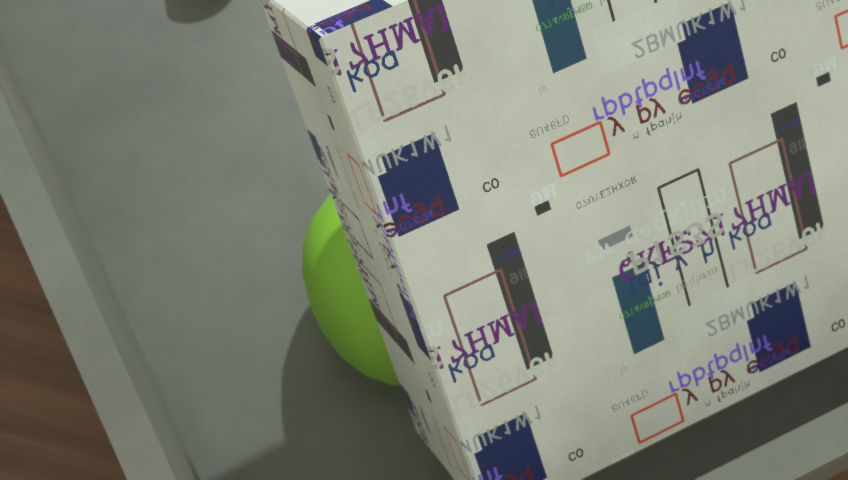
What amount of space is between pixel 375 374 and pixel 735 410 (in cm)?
13.4

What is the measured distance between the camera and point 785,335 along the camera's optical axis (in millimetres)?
520

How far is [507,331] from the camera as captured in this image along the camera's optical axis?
19.09 inches

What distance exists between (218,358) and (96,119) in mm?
104

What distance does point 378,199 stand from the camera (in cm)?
45.7

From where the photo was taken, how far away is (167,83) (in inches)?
25.37

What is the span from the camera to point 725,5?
1.556 feet

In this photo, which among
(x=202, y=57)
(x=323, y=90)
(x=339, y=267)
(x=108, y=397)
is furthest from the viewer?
(x=202, y=57)

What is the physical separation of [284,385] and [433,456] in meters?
0.06

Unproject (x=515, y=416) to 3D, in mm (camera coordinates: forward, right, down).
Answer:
(495, 27, 51)

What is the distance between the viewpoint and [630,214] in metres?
0.49

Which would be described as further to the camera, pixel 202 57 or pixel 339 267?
pixel 202 57

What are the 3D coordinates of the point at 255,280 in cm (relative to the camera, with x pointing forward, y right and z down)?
(62.2, -6.1, 1.5)

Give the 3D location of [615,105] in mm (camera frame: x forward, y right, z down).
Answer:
(473, 53, -37)

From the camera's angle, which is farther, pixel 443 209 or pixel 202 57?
pixel 202 57

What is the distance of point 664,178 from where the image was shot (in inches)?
19.14

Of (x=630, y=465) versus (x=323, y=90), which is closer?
(x=323, y=90)

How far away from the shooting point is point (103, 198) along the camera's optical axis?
63.1 cm

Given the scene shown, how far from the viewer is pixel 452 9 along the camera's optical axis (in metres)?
0.45

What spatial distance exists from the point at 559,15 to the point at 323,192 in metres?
0.19

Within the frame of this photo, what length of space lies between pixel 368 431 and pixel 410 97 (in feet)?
0.62

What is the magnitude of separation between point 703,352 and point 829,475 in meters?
0.10

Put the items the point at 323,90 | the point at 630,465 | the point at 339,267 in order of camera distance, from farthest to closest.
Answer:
the point at 630,465
the point at 339,267
the point at 323,90
